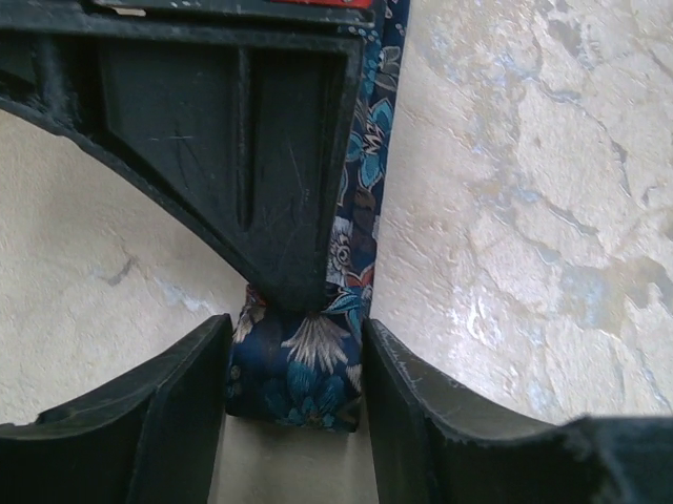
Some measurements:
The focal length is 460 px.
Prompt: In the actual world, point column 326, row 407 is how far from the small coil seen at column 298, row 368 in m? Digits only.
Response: 0.015

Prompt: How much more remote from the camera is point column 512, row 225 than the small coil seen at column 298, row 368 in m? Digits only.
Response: 0.044

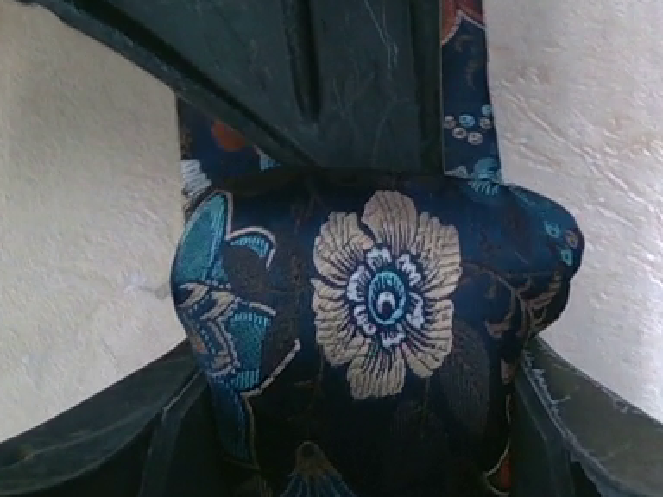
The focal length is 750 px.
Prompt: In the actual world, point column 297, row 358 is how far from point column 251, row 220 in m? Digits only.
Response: 0.021

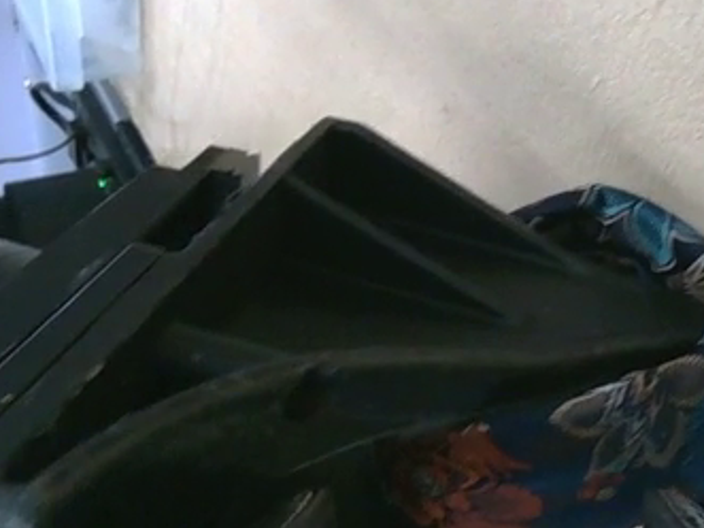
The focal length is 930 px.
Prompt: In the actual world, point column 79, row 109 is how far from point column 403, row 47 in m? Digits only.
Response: 0.426

